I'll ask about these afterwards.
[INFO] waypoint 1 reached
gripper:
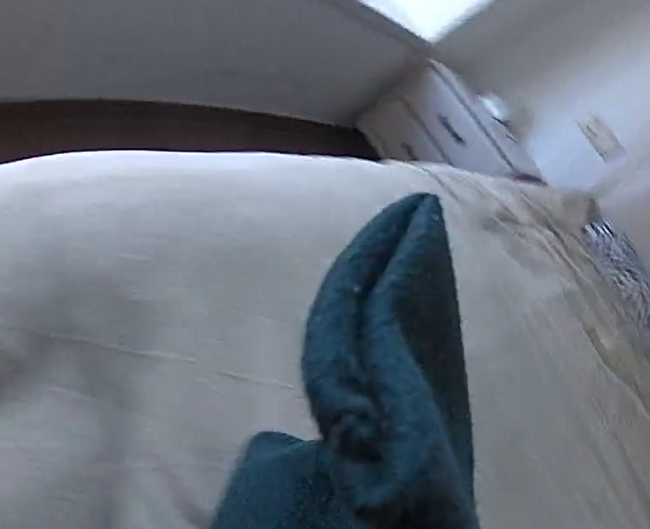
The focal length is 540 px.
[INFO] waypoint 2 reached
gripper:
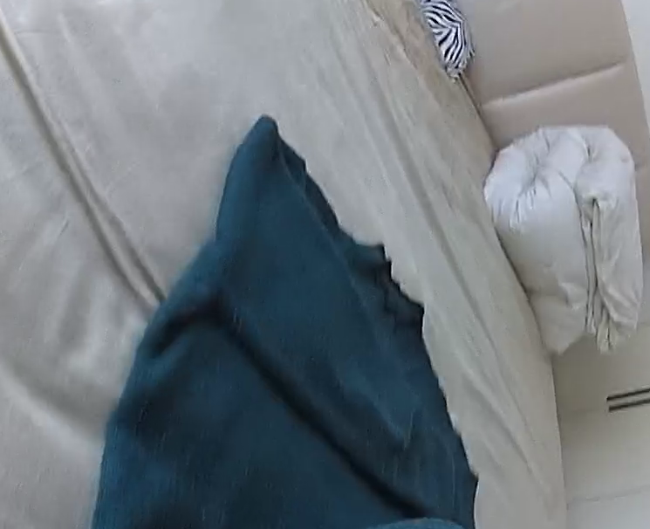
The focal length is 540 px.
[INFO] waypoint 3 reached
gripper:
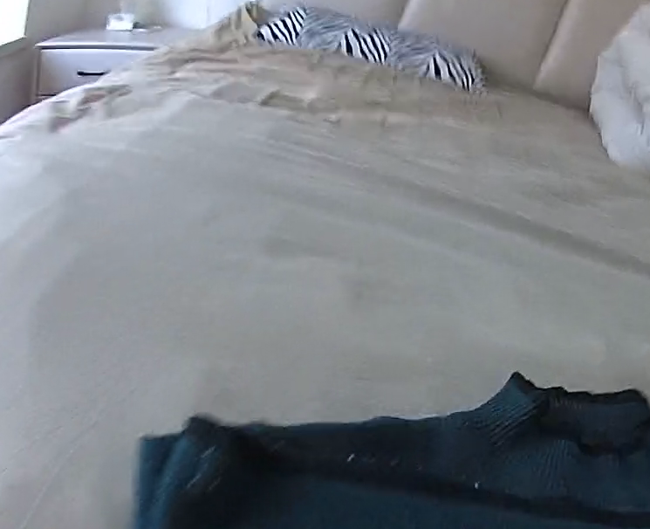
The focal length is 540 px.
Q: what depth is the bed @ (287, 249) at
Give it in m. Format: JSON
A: {"estimate_m": 0.39}
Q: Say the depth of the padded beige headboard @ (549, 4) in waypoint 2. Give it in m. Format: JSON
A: {"estimate_m": 1.64}
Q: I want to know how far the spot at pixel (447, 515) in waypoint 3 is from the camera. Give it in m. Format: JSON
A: {"estimate_m": 0.19}
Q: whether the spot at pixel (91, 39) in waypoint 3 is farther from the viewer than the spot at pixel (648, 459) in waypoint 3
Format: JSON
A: {"estimate": true}
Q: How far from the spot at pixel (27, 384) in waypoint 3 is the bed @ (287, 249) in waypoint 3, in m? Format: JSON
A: {"estimate_m": 0.21}
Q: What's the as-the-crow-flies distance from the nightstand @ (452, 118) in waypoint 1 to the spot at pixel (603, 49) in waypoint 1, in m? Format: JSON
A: {"estimate_m": 0.80}
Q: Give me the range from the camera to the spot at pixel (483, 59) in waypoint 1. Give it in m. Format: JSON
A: {"estimate_m": 2.11}
